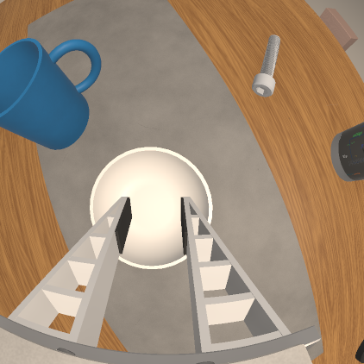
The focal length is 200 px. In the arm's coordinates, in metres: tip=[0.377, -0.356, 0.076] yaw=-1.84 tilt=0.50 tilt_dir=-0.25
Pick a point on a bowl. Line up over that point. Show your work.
Bowl: pixel (151, 203)
Spot straight below the gripper: (161, 203)
Offset right in the image ≈ -0.009 m
Offset up in the image ≈ 0.001 m
Image right, in the arm's axes = (cos(yaw), sin(yaw)) = (cos(-1.84), sin(-1.84)) = (-0.266, -0.964)
Image up, in the arm's axes = (-sin(yaw), cos(yaw)) = (0.964, -0.266)
Move = offset right × image right + offset up × image up = -0.009 × (-0.266, -0.964) + 0.001 × (0.964, -0.266) = (0.003, 0.008) m
Goal = tip + move = (0.377, -0.356) + (0.003, 0.008) = (0.380, -0.348) m
Distance to move = √(0.003² + 0.008²) = 0.009 m
Lined up already (within 0.02 m)? 0.009 < 0.02, so yes
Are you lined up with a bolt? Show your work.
Bolt: pixel (267, 69)
Spot straight below the gripper: (161, 203)
Offset right in the image ≈ 0.117 m
Offset up in the image ≈ 0.139 m
Image right, in the arm's axes = (cos(yaw), sin(yaw)) = (cos(-1.84), sin(-1.84)) = (-0.266, -0.964)
Image up, in the arm's axes = (-sin(yaw), cos(yaw)) = (0.964, -0.266)
Move = offset right × image right + offset up × image up = 0.117 × (-0.266, -0.964) + 0.139 × (0.964, -0.266) = (0.103, -0.150) m
Goal = tip + move = (0.377, -0.356) + (0.103, -0.150) = (0.480, -0.506) m
Distance to move = √(0.103² + (-0.150)²) = 0.182 m
Lined up (within 0.02 m)? 0.182 ≥ 0.02, so no
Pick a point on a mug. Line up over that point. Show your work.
Mug: pixel (43, 98)
Spot straight below the gripper: (161, 203)
Offset right in the image ≈ -0.083 m
Offset up in the image ≈ 0.074 m
Image right, in the arm's axes = (cos(yaw), sin(yaw)) = (cos(-1.84), sin(-1.84)) = (-0.266, -0.964)
Image up, in the arm's axes = (-sin(yaw), cos(yaw)) = (0.964, -0.266)
Move = offset right × image right + offset up × image up = -0.083 × (-0.266, -0.964) + 0.074 × (0.964, -0.266) = (0.093, 0.060) m
Goal = tip + move = (0.377, -0.356) + (0.093, 0.060) = (0.470, -0.296) m
Distance to move = √(0.093² + 0.060²) = 0.111 m
Lined up already (within 0.02 m)? 0.111 ≥ 0.02, so no
